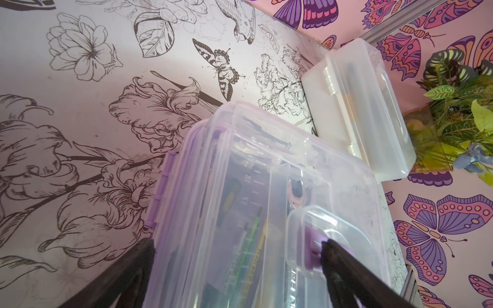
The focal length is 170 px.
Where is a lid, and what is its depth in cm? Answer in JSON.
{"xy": [358, 121], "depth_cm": 33.2}
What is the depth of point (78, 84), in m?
0.159
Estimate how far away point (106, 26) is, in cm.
18.4
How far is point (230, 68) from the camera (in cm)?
27.9
